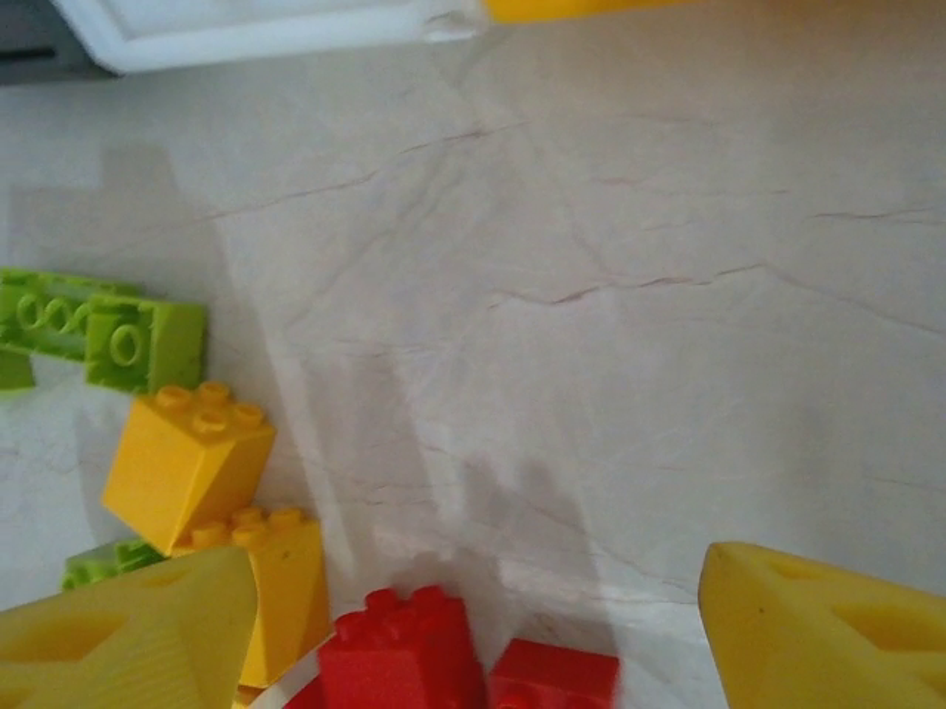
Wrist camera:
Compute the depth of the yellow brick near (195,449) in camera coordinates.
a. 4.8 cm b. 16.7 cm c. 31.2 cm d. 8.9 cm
b
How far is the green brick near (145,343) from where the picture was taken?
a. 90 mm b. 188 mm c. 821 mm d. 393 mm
b
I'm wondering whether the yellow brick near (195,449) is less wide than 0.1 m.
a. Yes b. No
a
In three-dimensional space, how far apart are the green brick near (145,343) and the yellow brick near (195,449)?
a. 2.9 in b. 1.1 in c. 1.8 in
c
